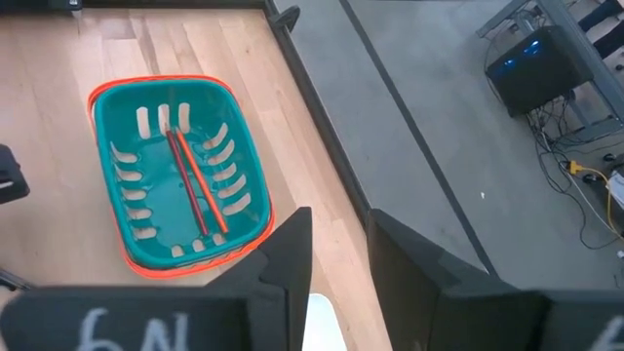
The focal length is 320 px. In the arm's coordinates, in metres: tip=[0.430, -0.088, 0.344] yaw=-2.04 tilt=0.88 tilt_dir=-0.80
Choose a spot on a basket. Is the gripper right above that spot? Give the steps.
Basket: at (108, 160)
Where the gripper would land: (214, 301)
Offset right in the image ≈ -0.135 m
Offset up in the image ≈ 0.120 m
Image right, in the arm's axes = (cos(yaw), sin(yaw)) = (cos(-2.04), sin(-2.04)) = (-0.452, -0.892)
Image up, in the arm's axes = (-sin(yaw), cos(yaw)) = (0.892, -0.452)
Move = offset right × image right + offset up × image up = -0.135 × (-0.452, -0.892) + 0.120 × (0.892, -0.452) = (0.168, 0.066) m
New position = tip + move = (0.430, -0.088) + (0.168, 0.066) = (0.598, -0.022) m
Distance to move = √(0.168² + 0.066²) = 0.180 m
Lined up (within 0.02 m)? 0.180 ≥ 0.02, so no
